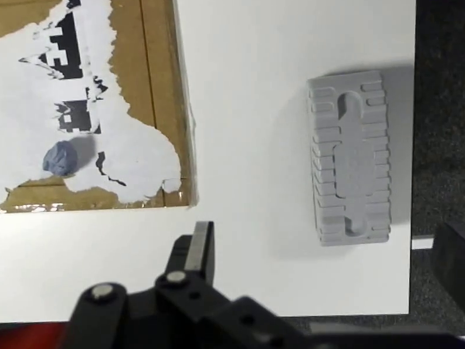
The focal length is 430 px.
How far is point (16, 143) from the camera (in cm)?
38.7
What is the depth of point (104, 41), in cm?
35.8
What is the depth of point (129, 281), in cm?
42.4
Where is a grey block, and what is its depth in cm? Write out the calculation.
Pixel: (354, 163)
Edge pixels: (346, 72), (354, 244)
Apparent size = √((354 - 346)² + (244 - 72)²) = 172 px
Real size ≈ 13.4 cm
Depth = focal length × real size / apparent size = 430 × 13.4 / 172 = 33.5 cm
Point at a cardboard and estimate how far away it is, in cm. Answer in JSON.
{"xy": [156, 65], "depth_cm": 36.1}
